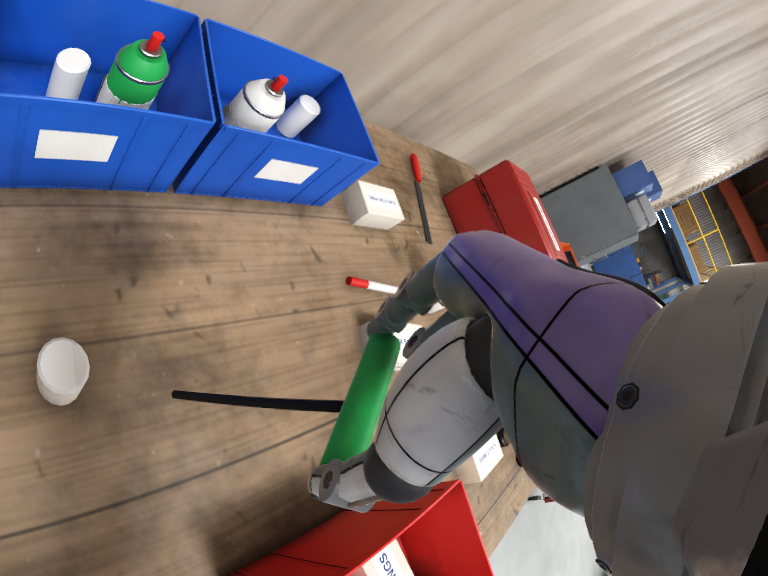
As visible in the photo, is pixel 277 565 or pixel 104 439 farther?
pixel 277 565

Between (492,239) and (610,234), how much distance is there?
3.27 metres

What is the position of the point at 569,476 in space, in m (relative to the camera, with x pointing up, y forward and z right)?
(-0.032, 0.057, 0.031)

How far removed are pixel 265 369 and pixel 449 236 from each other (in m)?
0.74

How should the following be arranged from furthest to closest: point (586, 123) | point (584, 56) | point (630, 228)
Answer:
point (630, 228)
point (586, 123)
point (584, 56)

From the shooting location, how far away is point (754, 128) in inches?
127.53

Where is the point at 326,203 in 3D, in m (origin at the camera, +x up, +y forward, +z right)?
(0.161, 0.743, -0.109)

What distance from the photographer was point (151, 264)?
43.3cm

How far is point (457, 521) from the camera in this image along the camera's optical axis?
485 mm

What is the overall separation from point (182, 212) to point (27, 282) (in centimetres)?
23.6

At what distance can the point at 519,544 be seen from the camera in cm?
240.7

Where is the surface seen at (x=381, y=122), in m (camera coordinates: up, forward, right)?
(0.635, 1.445, -0.010)

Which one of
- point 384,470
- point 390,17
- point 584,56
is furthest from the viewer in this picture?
point 584,56

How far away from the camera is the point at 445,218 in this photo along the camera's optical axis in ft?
3.73

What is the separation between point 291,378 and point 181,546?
27.2 centimetres

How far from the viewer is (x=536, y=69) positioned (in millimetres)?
1371

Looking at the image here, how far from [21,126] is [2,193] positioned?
11.1 centimetres

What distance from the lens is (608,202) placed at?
9.245 feet

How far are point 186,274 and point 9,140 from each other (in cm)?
27.8

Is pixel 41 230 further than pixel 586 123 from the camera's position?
No

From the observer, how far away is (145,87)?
1.060 feet

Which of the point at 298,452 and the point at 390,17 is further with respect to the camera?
the point at 390,17

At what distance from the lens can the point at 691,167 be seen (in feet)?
14.14
